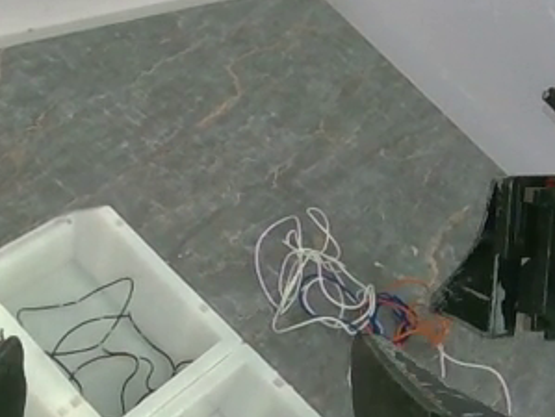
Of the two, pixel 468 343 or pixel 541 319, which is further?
pixel 468 343

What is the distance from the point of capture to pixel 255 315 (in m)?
0.591

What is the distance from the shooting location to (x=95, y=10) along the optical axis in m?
0.786

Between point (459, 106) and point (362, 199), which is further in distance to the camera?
point (459, 106)

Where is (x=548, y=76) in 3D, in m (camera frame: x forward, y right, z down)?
(0.809, 0.282, -0.137)

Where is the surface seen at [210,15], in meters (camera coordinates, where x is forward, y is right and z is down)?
(0.843, -0.078, -0.219)

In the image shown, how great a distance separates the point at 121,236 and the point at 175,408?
13.4cm

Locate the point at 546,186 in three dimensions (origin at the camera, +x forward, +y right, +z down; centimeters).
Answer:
(45.4, 15.9, -1.2)

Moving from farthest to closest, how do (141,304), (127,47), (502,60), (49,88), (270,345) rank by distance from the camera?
(502,60), (127,47), (49,88), (270,345), (141,304)

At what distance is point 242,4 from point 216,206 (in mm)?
325

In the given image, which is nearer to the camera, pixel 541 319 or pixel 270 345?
pixel 541 319

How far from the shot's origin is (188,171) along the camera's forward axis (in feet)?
2.204

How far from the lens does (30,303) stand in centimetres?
52.5

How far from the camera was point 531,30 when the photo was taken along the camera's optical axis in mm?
806

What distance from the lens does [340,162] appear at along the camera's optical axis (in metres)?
0.748

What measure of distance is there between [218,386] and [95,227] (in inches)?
5.88

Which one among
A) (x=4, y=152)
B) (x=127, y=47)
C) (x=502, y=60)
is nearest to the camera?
(x=4, y=152)

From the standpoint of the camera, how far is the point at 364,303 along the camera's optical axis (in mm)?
638

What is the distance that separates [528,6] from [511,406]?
0.423 meters

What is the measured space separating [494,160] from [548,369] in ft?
0.885

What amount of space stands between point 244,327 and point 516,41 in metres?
0.459

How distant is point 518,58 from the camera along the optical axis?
0.825 metres

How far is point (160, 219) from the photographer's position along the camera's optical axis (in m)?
0.625
